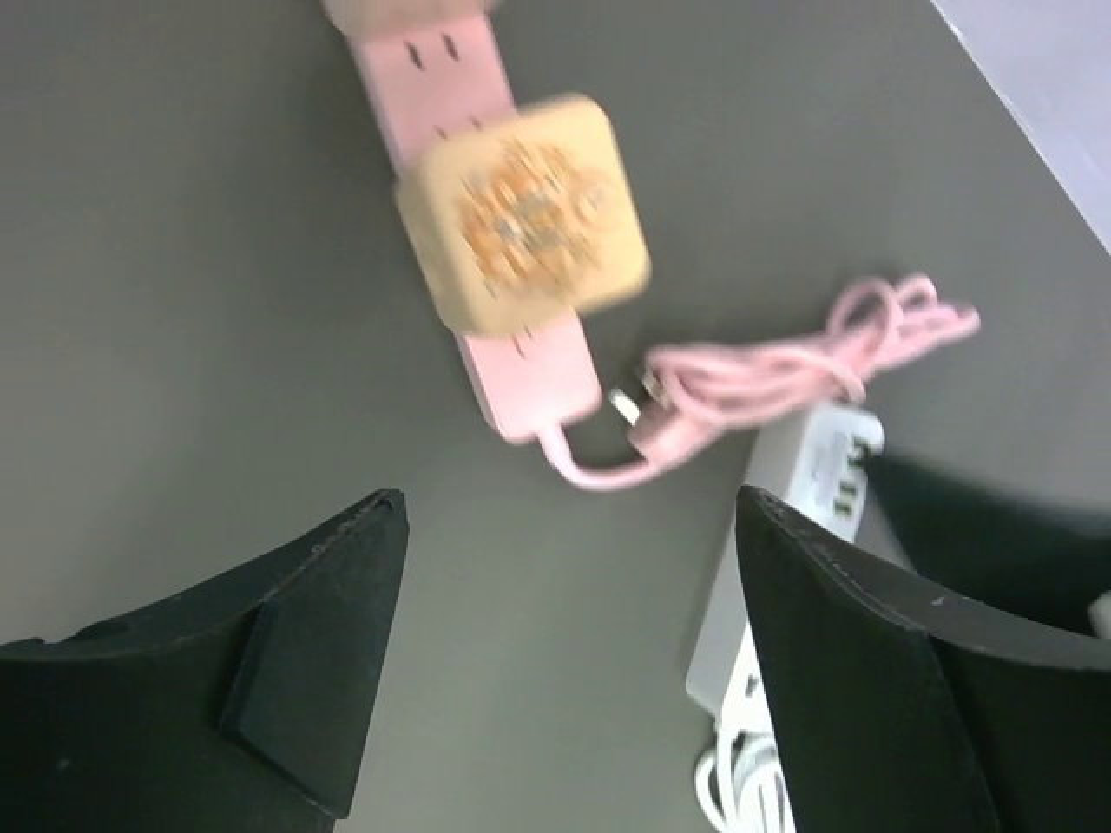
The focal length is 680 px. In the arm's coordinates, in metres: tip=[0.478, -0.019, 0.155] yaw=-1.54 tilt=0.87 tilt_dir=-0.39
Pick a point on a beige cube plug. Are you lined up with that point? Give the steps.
Beige cube plug: pixel (518, 212)
Going straight down, the gripper lands at: (427, 435)
Gap right in the image ≈ 0.006 m
Gap up in the image ≈ 0.072 m
Image right, in the arm's axes = (cos(yaw), sin(yaw)) = (cos(-1.54), sin(-1.54)) = (0.031, -1.000)
Image up, in the arm's axes = (-sin(yaw), cos(yaw)) = (1.000, 0.031)
Move = gap right * image right + gap up * image up = 0.006 * (0.031, -1.000) + 0.072 * (1.000, 0.031) = (0.072, -0.004) m
Goal = tip + move = (0.478, -0.019) + (0.072, -0.004) = (0.550, -0.023) m
Distance to move = sqrt(0.072^2 + (-0.004)^2) = 0.072 m
Lined up (within 0.02 m)? 0.072 >= 0.02, so no
